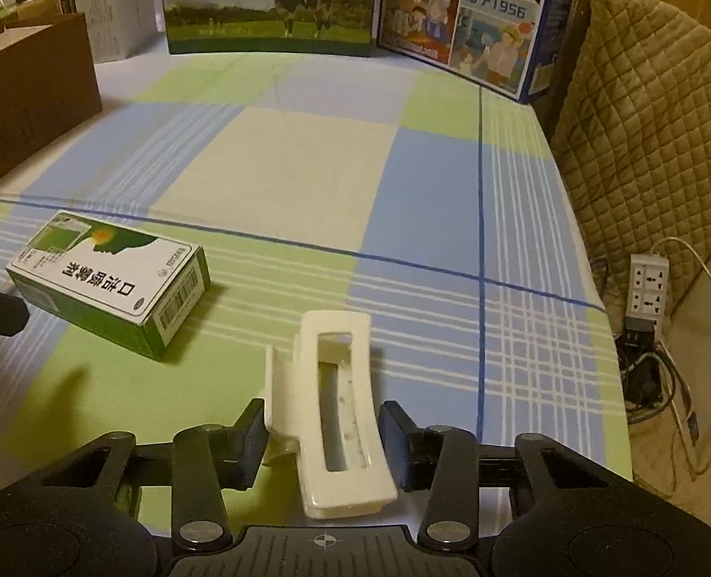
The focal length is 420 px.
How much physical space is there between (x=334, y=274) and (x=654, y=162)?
22.16 inches

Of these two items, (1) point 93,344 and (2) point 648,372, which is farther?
(2) point 648,372

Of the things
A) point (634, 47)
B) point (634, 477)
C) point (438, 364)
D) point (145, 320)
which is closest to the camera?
point (145, 320)

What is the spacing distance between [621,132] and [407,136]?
0.363 m

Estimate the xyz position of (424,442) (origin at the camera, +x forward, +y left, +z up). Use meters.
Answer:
(0.097, -0.017, -0.037)

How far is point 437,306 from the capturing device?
0.222m

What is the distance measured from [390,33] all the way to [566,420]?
0.493 metres

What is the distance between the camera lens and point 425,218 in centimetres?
26.9

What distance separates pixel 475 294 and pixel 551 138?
415 mm

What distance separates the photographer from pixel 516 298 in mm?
232

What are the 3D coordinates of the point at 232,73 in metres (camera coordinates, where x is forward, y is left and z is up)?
(0.413, 0.133, 0.242)

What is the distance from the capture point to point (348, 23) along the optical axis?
43.2 cm

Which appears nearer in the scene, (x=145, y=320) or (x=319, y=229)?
(x=145, y=320)

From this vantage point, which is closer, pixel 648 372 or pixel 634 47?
pixel 634 47

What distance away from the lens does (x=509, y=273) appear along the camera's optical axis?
24.5cm

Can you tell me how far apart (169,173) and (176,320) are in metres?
0.149

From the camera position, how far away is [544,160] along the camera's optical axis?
34.3 cm

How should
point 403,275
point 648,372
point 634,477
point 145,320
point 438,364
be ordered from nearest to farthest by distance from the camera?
point 145,320, point 438,364, point 403,275, point 634,477, point 648,372

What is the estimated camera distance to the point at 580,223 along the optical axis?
0.592 metres

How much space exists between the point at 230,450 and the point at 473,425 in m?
0.123

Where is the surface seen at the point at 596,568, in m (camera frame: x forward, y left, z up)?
(0.043, -0.036, -0.039)

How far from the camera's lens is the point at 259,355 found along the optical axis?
19.3 centimetres
